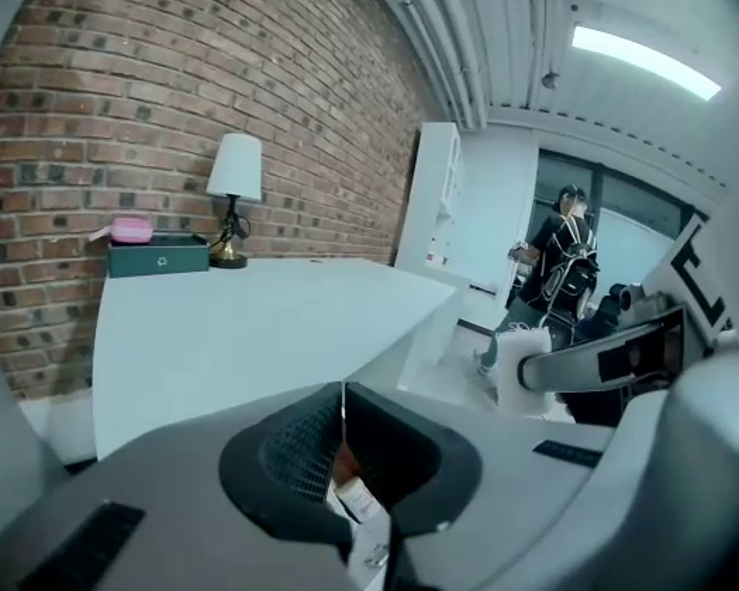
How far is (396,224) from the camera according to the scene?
71.86 inches

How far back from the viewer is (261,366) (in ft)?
0.814

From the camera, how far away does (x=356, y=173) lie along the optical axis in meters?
1.131

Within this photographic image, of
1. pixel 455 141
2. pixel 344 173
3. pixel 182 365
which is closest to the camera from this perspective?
pixel 182 365

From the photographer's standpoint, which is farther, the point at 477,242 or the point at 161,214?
the point at 477,242

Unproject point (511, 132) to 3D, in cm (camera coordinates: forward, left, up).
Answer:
(217.9, -200.3, 213.3)

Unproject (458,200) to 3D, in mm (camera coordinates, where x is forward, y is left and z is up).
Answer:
(2407, -1113, 1146)

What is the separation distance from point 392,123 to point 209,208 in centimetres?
138.1

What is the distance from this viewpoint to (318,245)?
1.073m

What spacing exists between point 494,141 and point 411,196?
1914 millimetres

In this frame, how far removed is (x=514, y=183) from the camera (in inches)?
91.32

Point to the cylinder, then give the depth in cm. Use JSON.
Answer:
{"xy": [517, 376], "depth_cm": 14.1}

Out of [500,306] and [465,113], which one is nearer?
[465,113]

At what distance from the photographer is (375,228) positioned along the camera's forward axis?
1526 millimetres

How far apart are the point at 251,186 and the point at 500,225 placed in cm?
290.2

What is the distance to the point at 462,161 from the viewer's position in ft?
6.758

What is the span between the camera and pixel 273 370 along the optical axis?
0.250m

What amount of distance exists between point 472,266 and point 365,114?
2300mm
